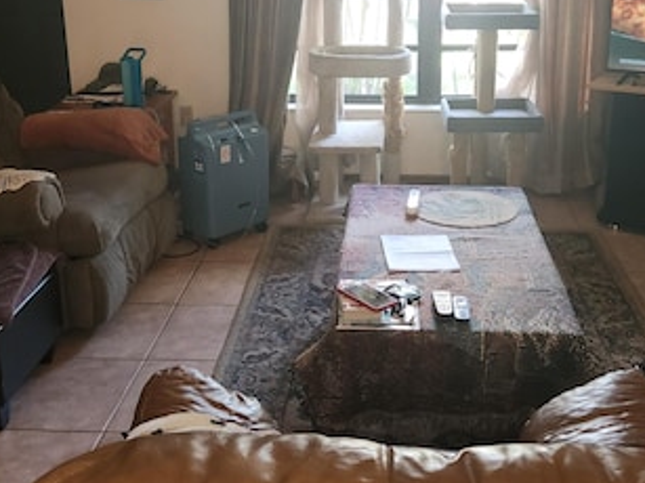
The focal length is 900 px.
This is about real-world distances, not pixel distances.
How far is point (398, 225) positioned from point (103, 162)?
1.39 meters

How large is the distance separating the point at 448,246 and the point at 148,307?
1285 millimetres

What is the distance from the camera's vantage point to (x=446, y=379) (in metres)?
2.47

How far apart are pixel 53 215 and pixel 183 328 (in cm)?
65

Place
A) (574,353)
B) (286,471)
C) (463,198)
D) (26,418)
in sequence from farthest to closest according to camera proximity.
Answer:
(463,198) > (26,418) > (574,353) > (286,471)

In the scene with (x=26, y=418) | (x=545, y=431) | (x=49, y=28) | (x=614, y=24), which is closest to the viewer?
(x=545, y=431)

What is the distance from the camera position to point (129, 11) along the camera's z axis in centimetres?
458

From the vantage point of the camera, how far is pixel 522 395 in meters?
2.47

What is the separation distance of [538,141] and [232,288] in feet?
6.12

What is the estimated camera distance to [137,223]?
368cm

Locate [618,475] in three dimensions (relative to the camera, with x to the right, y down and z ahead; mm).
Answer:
(278, 219, 862)

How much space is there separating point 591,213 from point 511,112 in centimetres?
64

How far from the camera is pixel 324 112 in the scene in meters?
4.40

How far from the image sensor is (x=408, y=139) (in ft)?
15.8

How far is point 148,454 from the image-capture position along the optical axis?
0.89 metres

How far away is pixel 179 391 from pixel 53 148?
240 cm

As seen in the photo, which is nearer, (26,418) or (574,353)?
(574,353)

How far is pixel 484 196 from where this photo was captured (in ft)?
11.3

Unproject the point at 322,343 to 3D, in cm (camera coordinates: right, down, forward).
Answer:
(0, 27, 249)

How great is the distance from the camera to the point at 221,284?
3.77 m

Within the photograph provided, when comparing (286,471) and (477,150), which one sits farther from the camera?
(477,150)

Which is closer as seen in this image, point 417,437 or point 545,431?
point 545,431

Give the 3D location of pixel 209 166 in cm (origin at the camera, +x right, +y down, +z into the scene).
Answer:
(-50, -33, 397)
